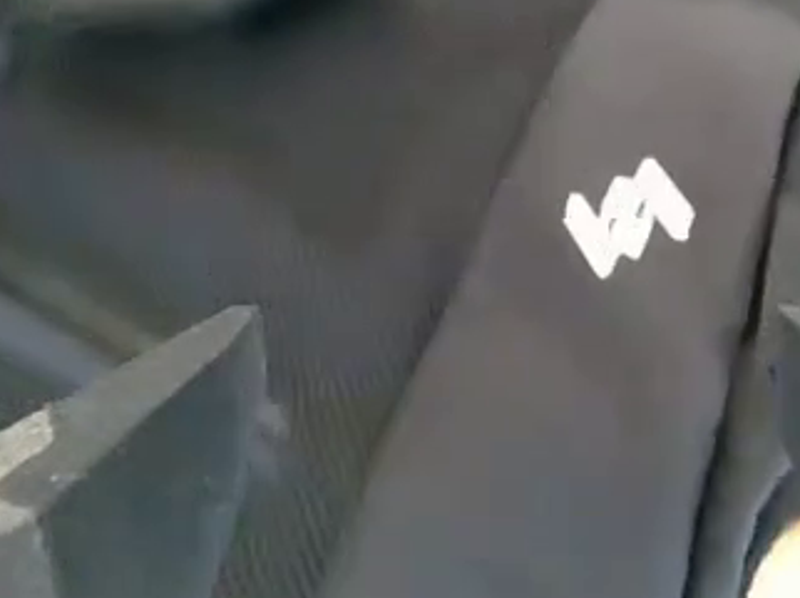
Input: If the hand keeps moving straight where it points, how far until the fingertips are level with the backpack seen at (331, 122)?
Output: 5.0in
Input: If the gripper were to line up with the backpack, would it shift left or right?
Output: left
